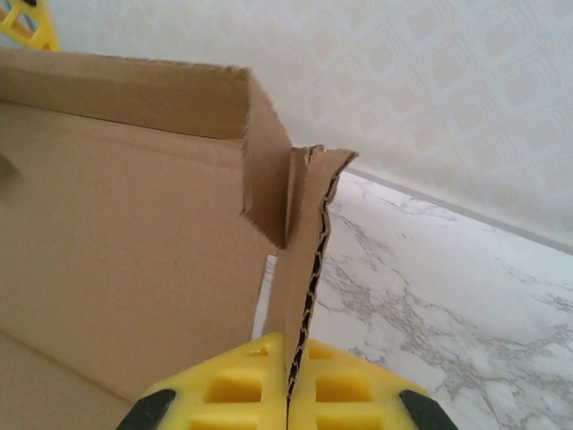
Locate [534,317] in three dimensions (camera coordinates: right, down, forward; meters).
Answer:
(0.196, 0.078, 0.275)

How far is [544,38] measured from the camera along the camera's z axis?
0.271m

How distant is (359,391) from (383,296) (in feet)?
0.741

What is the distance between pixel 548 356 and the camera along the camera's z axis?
0.252 metres

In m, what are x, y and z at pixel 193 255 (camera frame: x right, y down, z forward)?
(-0.046, 0.019, 0.176)

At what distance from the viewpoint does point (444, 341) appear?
10.13 inches

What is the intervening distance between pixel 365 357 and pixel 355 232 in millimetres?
124

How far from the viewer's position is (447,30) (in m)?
0.301

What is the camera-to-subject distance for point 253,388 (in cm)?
7.1

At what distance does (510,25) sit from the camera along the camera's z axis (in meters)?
0.277

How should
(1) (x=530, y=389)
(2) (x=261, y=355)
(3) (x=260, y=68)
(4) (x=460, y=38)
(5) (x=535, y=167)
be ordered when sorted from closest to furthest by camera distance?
(2) (x=261, y=355)
(1) (x=530, y=389)
(4) (x=460, y=38)
(5) (x=535, y=167)
(3) (x=260, y=68)

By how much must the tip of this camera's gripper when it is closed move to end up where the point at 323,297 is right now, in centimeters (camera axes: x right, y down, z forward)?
(2.9, 2.8, 18.8)

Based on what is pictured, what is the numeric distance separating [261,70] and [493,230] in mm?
312

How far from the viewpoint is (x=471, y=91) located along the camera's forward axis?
1.050ft

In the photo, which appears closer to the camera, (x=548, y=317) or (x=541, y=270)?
(x=548, y=317)

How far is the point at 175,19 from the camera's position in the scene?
447 millimetres

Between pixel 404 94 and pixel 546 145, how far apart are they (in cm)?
13.6

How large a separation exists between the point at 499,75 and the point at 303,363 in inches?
12.91

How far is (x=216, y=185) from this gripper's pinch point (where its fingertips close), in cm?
10.1

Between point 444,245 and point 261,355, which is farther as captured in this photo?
point 444,245

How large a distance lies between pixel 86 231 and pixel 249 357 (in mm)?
167

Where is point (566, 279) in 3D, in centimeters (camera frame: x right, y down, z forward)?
(24.4, 5.4, 30.4)

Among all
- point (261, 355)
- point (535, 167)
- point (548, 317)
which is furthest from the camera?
point (535, 167)

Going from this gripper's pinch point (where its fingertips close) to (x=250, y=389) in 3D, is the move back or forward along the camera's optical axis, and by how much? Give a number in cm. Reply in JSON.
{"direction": "back", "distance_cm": 2.2}

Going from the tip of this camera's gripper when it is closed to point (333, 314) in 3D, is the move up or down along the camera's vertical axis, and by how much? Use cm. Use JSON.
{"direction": "down", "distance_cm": 3.8}

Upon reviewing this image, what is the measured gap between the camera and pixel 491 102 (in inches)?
12.47

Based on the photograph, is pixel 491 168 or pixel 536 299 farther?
pixel 491 168
